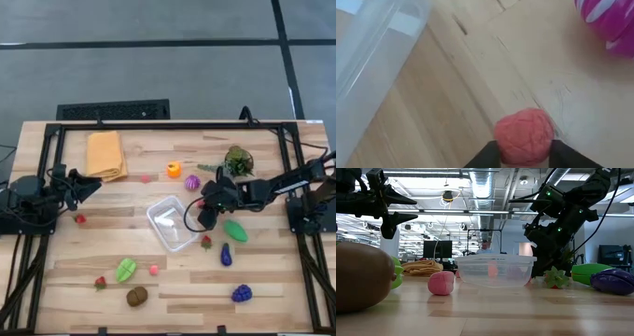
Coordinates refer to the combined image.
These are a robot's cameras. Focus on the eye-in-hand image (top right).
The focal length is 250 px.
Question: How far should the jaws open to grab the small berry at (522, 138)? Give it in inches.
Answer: Just about 1 in.

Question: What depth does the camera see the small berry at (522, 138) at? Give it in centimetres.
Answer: 10 cm, roughly.

